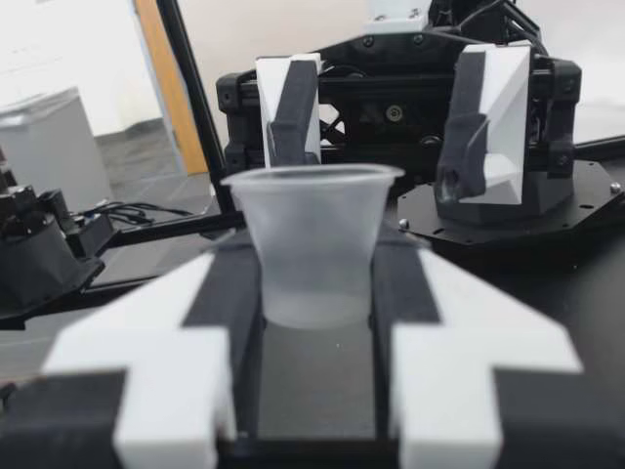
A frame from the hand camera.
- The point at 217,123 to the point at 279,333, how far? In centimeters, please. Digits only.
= 51.4
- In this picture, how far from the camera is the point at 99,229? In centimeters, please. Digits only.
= 93.6
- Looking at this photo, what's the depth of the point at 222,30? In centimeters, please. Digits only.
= 89.5
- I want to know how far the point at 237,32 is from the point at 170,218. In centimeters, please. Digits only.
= 35.0
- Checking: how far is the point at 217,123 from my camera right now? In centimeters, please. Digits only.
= 95.8
